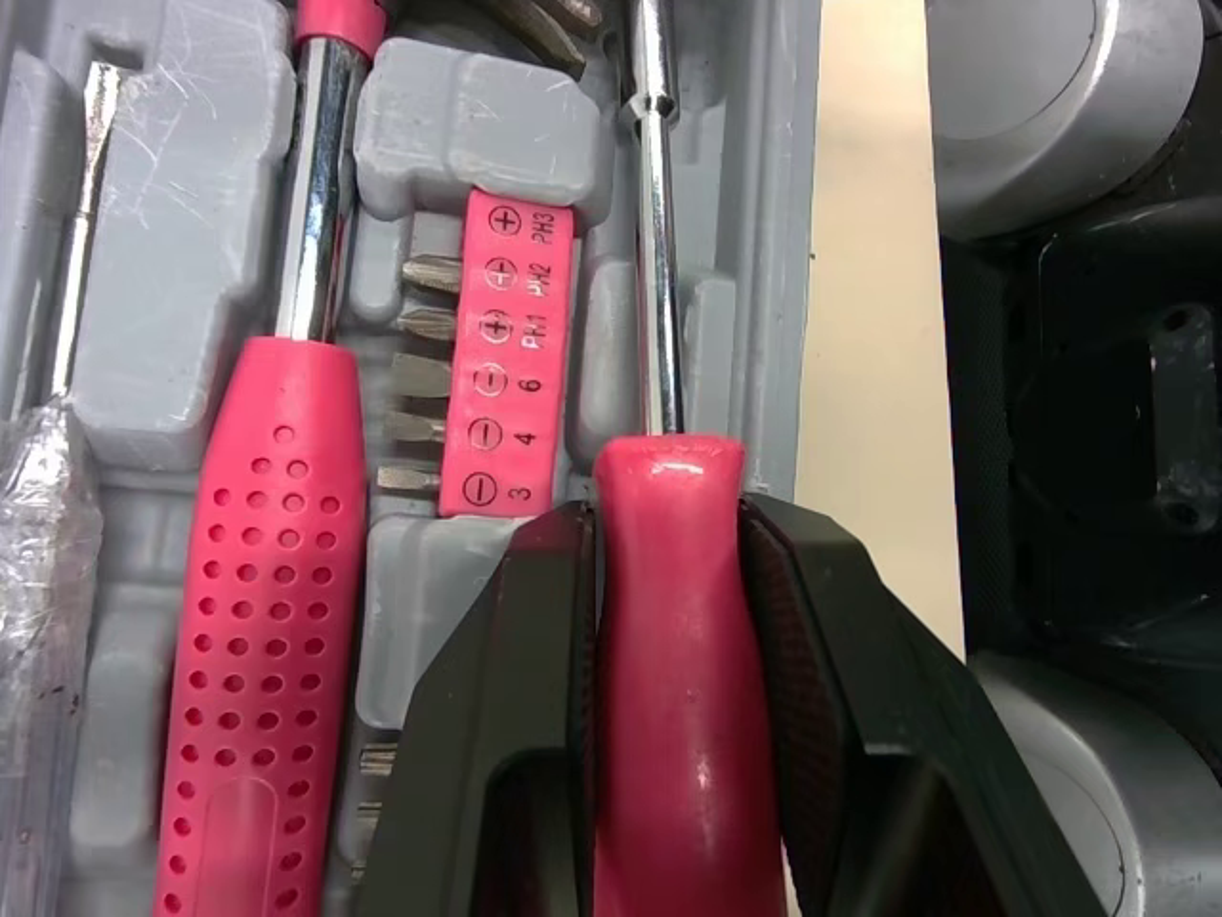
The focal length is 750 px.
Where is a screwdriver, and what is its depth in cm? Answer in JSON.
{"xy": [277, 533], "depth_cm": 9.9}
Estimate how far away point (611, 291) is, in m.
0.116
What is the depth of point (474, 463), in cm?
10.8
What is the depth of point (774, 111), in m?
0.122
